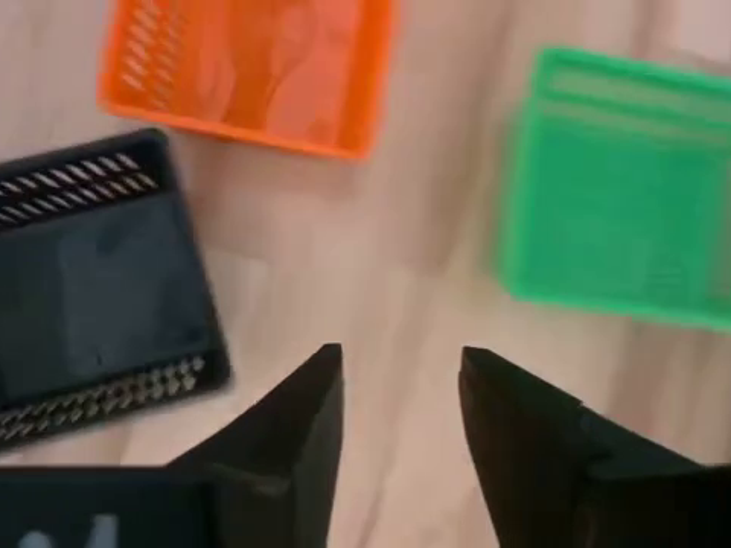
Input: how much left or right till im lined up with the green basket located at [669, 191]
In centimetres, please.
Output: Around 16.6cm right.
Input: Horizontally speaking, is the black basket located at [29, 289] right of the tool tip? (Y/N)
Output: N
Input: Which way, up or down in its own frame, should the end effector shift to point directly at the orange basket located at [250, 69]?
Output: Move the gripper up.
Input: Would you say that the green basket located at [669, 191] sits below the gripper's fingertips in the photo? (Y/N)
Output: N.
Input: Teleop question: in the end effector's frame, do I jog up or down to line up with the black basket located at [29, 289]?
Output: It's down.
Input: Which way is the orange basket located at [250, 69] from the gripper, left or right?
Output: Left, that's it.
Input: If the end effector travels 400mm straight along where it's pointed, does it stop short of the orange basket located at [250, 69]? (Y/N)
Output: N
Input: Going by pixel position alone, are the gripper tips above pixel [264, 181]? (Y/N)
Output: N.
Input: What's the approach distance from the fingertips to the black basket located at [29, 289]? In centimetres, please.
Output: 12.7cm.
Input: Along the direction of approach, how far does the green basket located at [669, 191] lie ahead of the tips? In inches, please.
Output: It's 7.3in.
